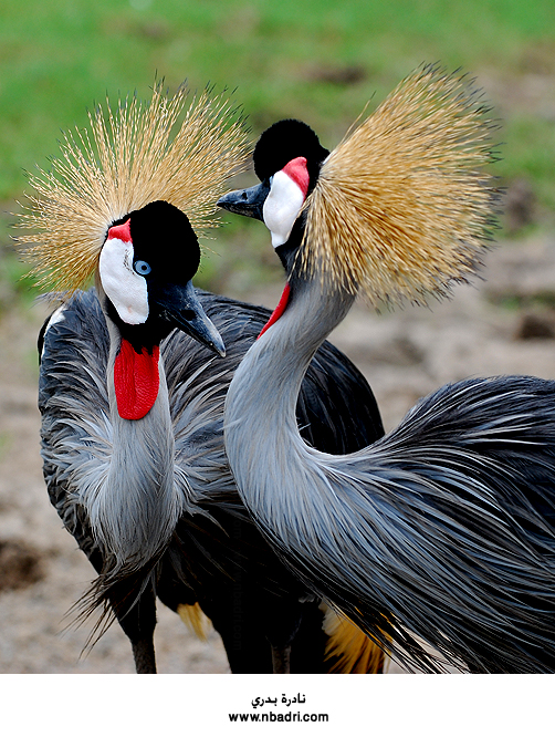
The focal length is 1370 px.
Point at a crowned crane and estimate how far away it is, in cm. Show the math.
Position in the image: (170, 396)
Edge pixels: (100, 109), (237, 671)
Apparent span = √((237 − 100)² + (671 − 109)²) = 578 px
Real span ≈ 50.0 cm
Distance = focal length × real span / apparent span = 1370 × 50.0 / 578 = 118.5 cm
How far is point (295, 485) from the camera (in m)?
1.089
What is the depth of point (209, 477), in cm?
118.9
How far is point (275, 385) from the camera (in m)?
1.077
